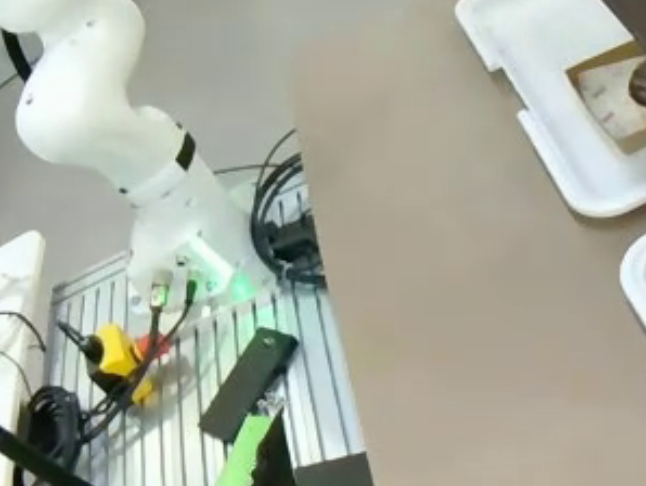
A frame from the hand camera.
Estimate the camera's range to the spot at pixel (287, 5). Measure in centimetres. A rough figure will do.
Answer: About 319 centimetres.
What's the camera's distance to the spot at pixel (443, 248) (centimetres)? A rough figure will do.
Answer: About 74 centimetres.
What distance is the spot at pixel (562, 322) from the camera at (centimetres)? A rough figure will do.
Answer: About 63 centimetres.
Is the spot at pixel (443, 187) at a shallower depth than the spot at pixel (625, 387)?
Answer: No.
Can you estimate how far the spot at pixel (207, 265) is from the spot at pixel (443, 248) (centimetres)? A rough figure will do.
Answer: About 38 centimetres.
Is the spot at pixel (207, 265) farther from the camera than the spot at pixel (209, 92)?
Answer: No.
